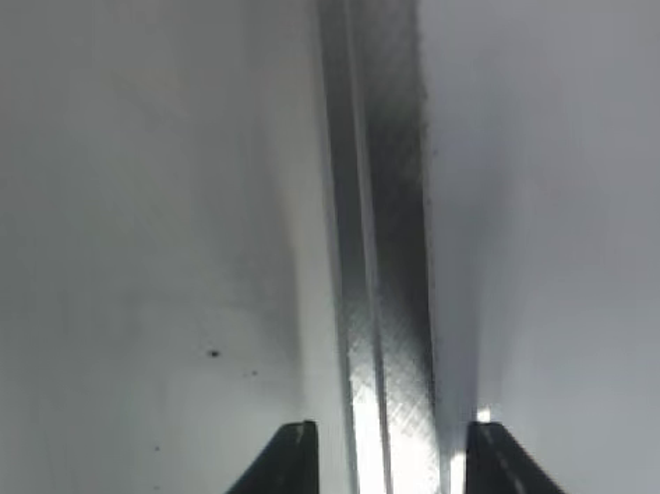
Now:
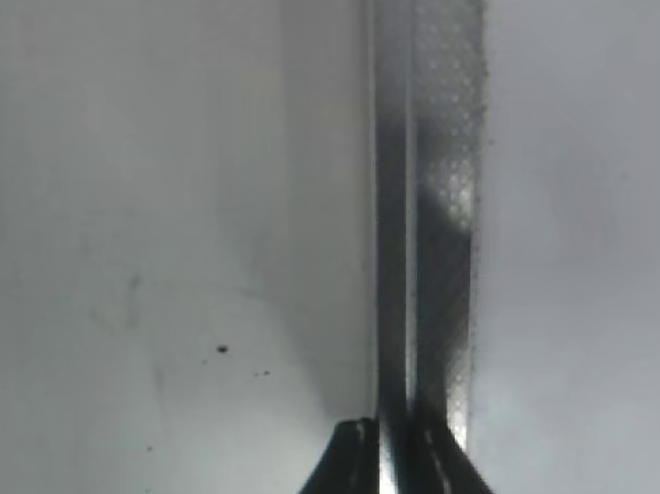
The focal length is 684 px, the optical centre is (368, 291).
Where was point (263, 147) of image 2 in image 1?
[239, 174]
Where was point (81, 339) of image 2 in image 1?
[90, 351]
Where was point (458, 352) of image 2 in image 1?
[423, 347]
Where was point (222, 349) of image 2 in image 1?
[214, 354]
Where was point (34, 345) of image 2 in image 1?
[49, 357]
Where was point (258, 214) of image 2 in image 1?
[238, 232]
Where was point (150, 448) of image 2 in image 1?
[154, 446]
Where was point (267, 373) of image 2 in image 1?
[254, 374]
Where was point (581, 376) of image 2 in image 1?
[536, 364]
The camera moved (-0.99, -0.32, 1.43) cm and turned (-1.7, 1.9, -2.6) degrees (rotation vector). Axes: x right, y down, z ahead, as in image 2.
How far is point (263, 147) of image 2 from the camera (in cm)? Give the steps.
Same point in image 1: (239, 174)
Lens distortion: small
With the camera's turn undone = (239, 174) rotated by (1.7, -1.9, 2.6) degrees = (221, 146)
Parallax in x = 221 - 263 = -42 px
Pixels from centre = 221 - 368 = -147 px
Depth = (focal length × move right - pixels from centre × move ahead) / parallax = (684 × (-0.99) - (-147) × 1.43) / (-42) = (-677.16 - (-210.21)) / (-42) = -466.95 / (-42) = 11.1 cm
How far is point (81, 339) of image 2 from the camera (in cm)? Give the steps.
Same point in image 1: (90, 351)
Lens distortion: small
With the camera's turn undone = (90, 351) rotated by (1.7, -1.9, 2.6) degrees = (62, 318)
Parallax in y = 318 - 339 = -21 px
Pixels from centre = 318 - 291 = 27 px
Depth = (focal length × move down - pixels from centre × move ahead) / parallax = (684 × (-0.32) - 27 × 1.43) / (-21) = (-218.88 - 38.61) / (-21) = -257.49 / (-21) = 12.3 cm
